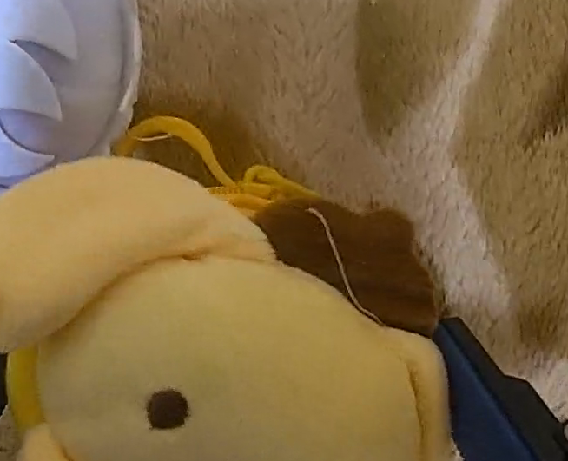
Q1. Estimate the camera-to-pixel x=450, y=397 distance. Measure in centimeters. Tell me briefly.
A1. Pixel x=450, y=397 appears at a camera distance of 9.9 cm.

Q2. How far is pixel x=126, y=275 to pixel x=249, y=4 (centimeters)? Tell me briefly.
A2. The 3D distance between pixel x=126, y=275 and pixel x=249, y=4 comes to 8.9 cm.

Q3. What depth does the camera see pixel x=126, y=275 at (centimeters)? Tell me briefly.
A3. From the viewpoint of this photo, pixel x=126, y=275 is 7.9 cm away.

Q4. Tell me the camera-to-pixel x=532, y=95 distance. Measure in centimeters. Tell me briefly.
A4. In this image, the depth of pixel x=532, y=95 is roughly 13.8 cm.

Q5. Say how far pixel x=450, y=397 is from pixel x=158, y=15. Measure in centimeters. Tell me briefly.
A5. A string stretched from pixel x=450, y=397 to pixel x=158, y=15 would measure 11.9 cm.

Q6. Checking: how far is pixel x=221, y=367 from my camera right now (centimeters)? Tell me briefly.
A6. Pixel x=221, y=367 lies at roughly 7.8 cm from the camera.

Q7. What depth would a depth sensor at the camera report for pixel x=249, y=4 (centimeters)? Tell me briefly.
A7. Pixel x=249, y=4 appears at a camera distance of 13.4 cm.

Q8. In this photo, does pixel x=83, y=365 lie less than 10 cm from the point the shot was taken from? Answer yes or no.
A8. yes

